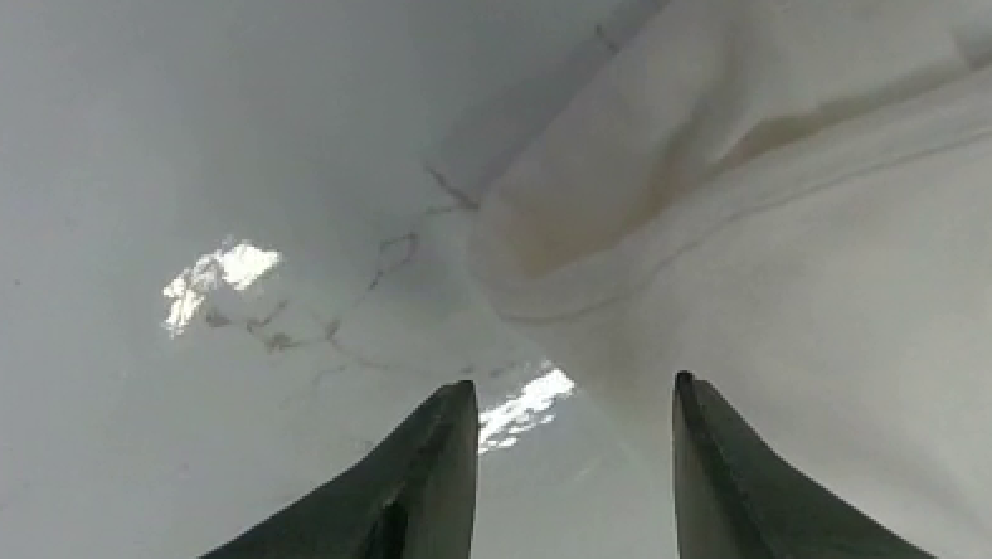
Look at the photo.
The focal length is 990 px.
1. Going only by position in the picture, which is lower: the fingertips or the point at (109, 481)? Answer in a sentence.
In the picture, the point at (109, 481) appears lower than the fingertips.
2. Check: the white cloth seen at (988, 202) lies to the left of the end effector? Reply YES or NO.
NO
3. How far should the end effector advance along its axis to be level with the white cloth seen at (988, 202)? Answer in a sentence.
For the fingertips to be even with the white cloth seen at (988, 202), the arm must advance 39 millimetres.
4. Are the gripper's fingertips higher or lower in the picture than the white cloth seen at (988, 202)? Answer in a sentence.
In the picture, the gripper's fingertips appear lower than the white cloth seen at (988, 202).
